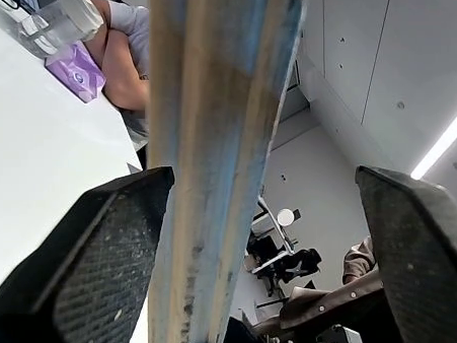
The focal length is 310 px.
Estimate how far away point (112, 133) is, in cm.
82.5
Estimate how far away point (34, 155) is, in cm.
48.5
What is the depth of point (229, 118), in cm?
9.1
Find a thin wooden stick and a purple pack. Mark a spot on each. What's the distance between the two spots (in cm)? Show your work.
Thin wooden stick: pixel (224, 33), depth ≈ 8.0 cm
Purple pack: pixel (74, 66), depth ≈ 69.8 cm
Offset across the image ≈ 43.9 cm
Depth offset = 69.8 - 8.0 = 61.8 cm
Straight-line distance = √(offset across the image² + depth offset²) = √(43.9² + 61.8²) = 75.8 cm
